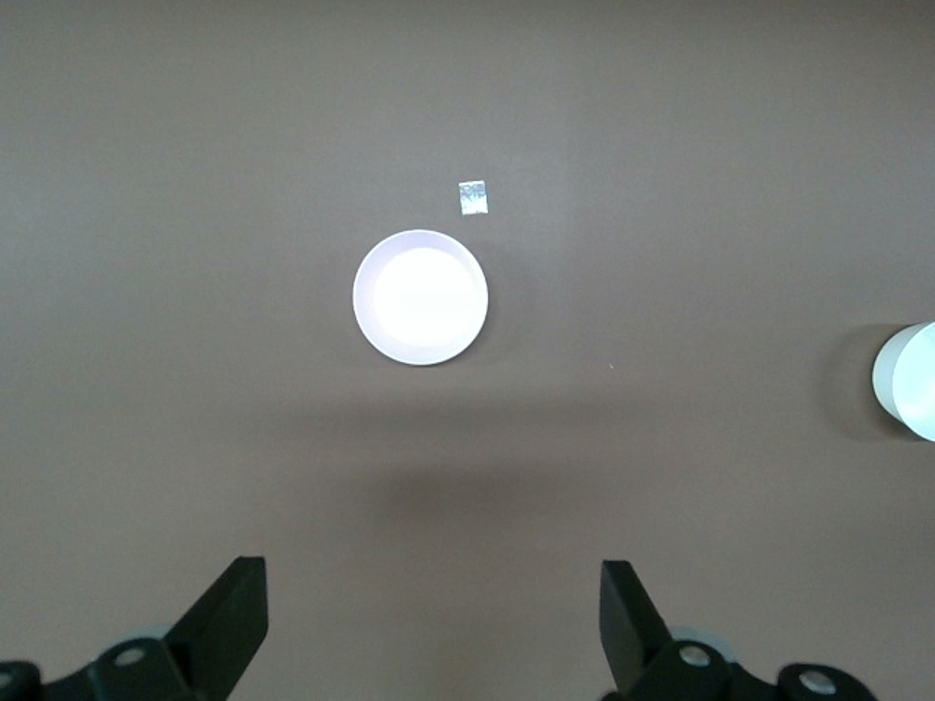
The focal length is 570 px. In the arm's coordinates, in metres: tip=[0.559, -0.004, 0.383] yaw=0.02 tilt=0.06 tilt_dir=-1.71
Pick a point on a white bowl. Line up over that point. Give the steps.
White bowl: at (420, 285)
Spot straight below the gripper: (465, 361)
Gap right in the picture: about -0.042 m
Gap up in the picture: about 0.075 m
Picture right, in the arm's axes = (cos(yaw), sin(yaw)) = (cos(0.02), sin(0.02)) = (1.000, 0.020)
Picture up, in the arm's axes = (-sin(yaw), cos(yaw)) = (-0.020, 1.000)
Move = gap right * picture right + gap up * picture up = -0.042 * (1.000, 0.020) + 0.075 * (-0.020, 1.000) = (-0.044, 0.074) m
New position = tip + move = (0.559, -0.004) + (-0.044, 0.074) = (0.515, 0.070) m
Length of the move = sqrt((-0.044)^2 + 0.074^2) = 0.086 m
Lined up to begin with (within 0.02 m)? 0.086 >= 0.02, so no
